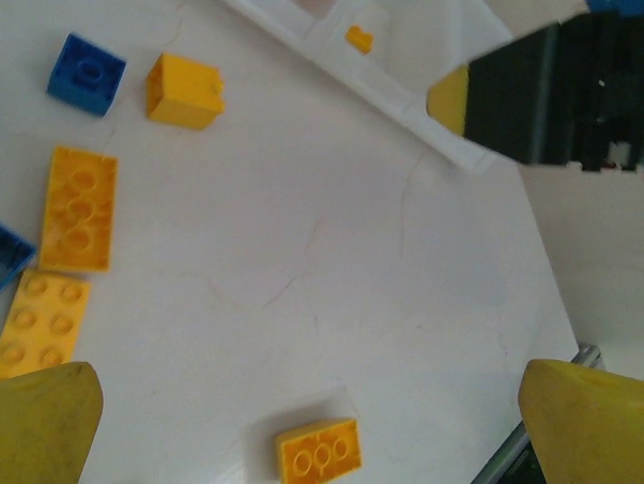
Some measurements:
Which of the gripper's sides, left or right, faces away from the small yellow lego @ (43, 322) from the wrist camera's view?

Right.

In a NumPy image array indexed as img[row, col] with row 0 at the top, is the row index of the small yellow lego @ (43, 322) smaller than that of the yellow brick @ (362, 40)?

No.

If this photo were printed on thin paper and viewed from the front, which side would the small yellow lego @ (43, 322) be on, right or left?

Left.

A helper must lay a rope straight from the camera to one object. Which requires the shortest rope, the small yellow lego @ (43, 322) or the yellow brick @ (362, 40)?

The small yellow lego.

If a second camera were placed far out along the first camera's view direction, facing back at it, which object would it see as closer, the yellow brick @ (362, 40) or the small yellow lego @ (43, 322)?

The yellow brick.

